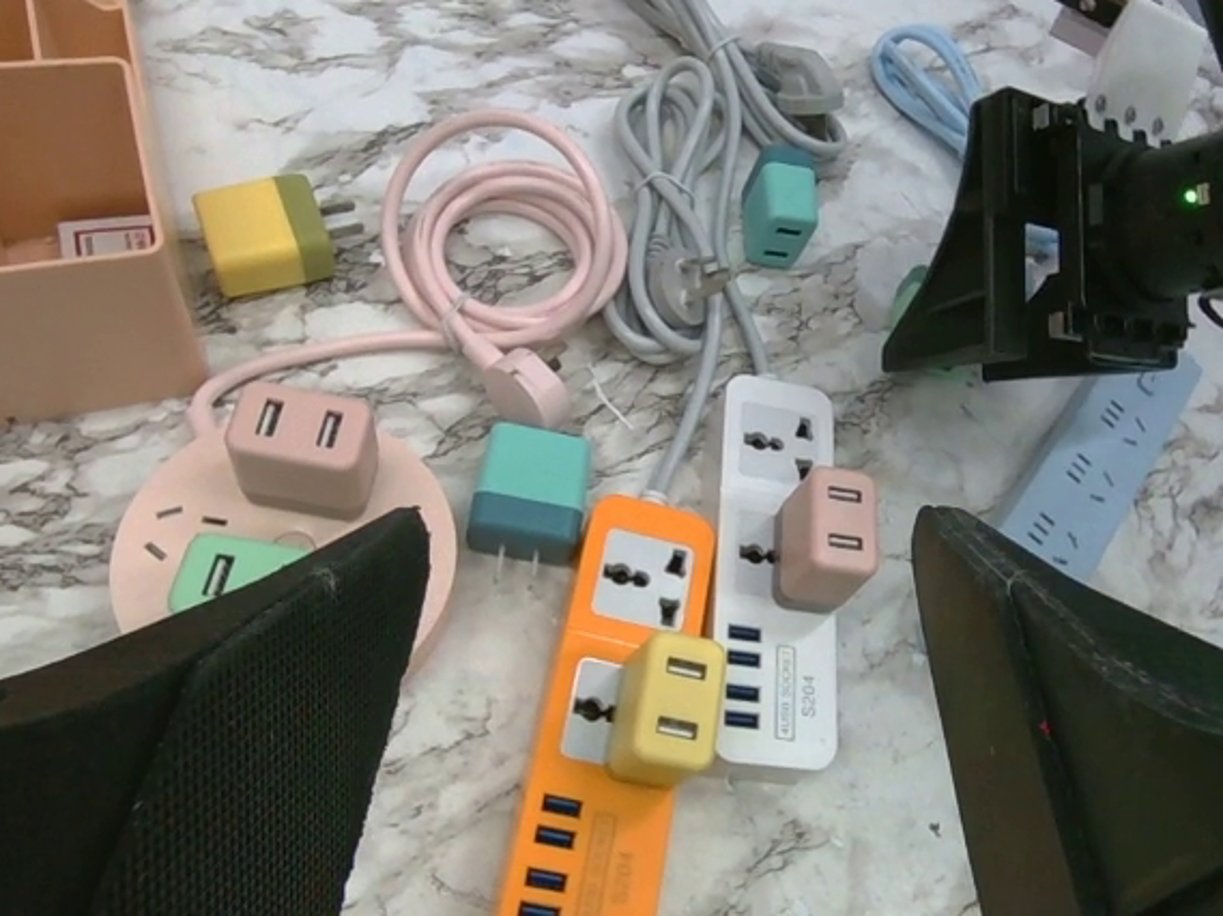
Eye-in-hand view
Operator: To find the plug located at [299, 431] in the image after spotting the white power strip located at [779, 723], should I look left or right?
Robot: left
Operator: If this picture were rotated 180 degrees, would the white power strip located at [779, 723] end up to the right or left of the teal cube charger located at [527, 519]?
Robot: left
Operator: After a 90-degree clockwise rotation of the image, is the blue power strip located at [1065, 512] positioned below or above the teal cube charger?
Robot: below
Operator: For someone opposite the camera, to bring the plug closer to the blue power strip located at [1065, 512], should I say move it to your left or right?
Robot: left
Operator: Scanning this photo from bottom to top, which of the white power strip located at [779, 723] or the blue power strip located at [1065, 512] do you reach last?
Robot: the blue power strip
